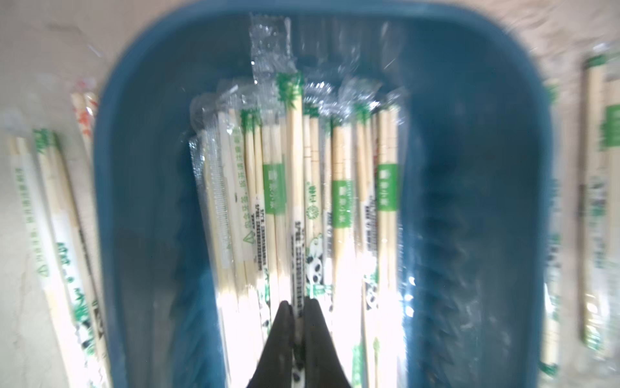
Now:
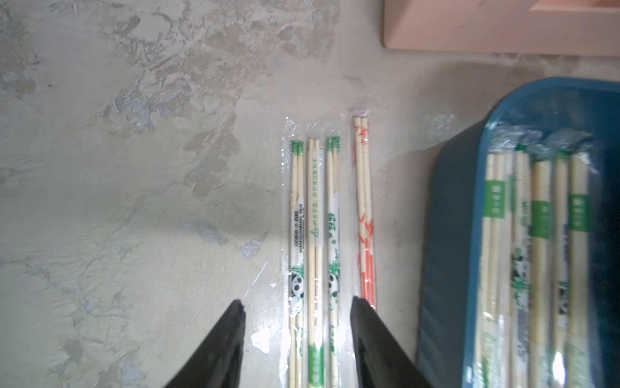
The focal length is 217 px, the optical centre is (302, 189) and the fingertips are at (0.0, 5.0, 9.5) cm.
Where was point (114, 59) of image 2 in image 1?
out of view
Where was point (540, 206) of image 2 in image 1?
[338, 187]
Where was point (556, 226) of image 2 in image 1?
[359, 208]
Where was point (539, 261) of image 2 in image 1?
[340, 256]
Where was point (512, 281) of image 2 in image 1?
[304, 289]
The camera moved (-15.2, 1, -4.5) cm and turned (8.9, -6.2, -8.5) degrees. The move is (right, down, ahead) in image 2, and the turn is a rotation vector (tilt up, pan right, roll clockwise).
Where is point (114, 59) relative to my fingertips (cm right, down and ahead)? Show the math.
Match in image 1: out of view, so can't triangulate
Estimated depth ≈ 18.8 cm
Right of the camera ≈ -16.3 cm
Down from the camera ≈ -10.6 cm
From the fingertips = (right, down, depth) - fingertips = (-16.3, -10.6, 18.8) - (0.0, 5.0, 9.5) = (-16.3, -15.6, 9.3) cm
If I closed now, would that point be between the fingertips? no
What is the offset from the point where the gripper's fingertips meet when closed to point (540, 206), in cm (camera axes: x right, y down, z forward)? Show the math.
Match in image 1: (338, 187)
Lens distortion: small
Without the rotation = (338, 187) rotated by (-8.9, 6.2, 8.5) degrees = (361, 229)
Disparity in x = 361 - 540 = -179 px
Pixels from centre = 361 - 302 = 59 px
Depth = (focal length * move right - pixels from centre * move ahead) / disparity = (217 * (-15.2) - 59 * (-4.5)) / (-179) = (-3298.4 - (-265.5)) / (-179) = -3032.9 / (-179) = 16.9 cm
Right of the camera = (x - centre x) * depth / focal length = (540 - 302) * 16.9 / 217 = 18.5 cm
Down from the camera = (y - centre y) * depth / focal length = (206 - 189) * 16.9 / 217 = 1.3 cm
From the fingertips = (right, down, depth) - fingertips = (18.5, 1.3, 16.9) - (0.0, 5.0, 9.5) = (18.5, -3.7, 7.4) cm
If I closed now, would that point be between the fingertips? no
